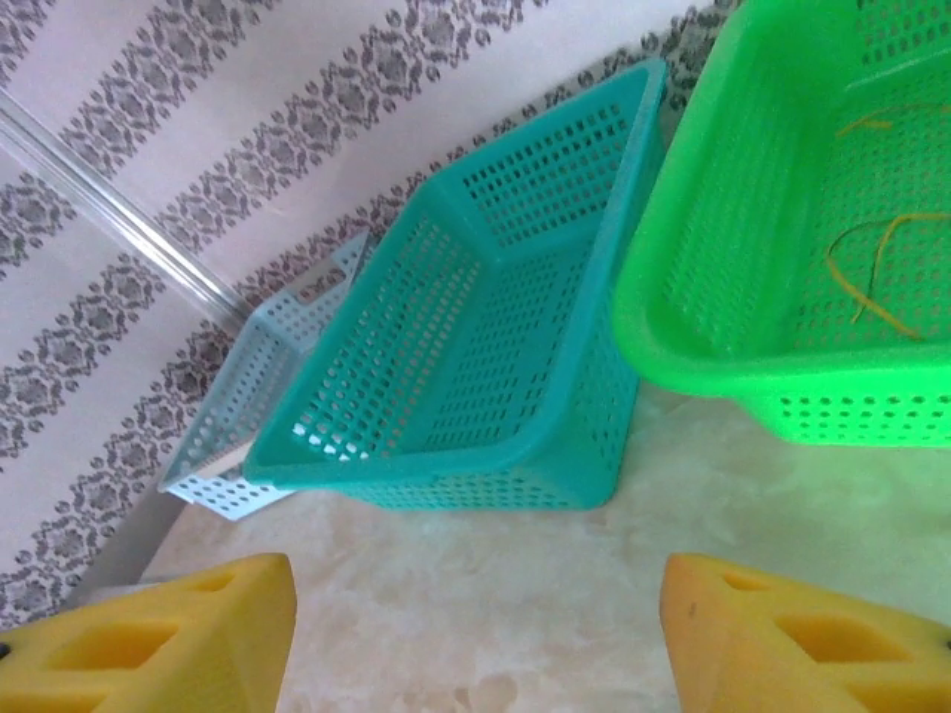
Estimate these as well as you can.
Relative to the gripper, the green basket seen at (731, 308) is on the right.
Taking the green basket seen at (731, 308) as reference, the teal basket seen at (467, 382) appears on the left side in the photo.
the depth move for the green basket seen at (731, 308) to reach the teal basket seen at (467, 382), relative to the camera, is farther
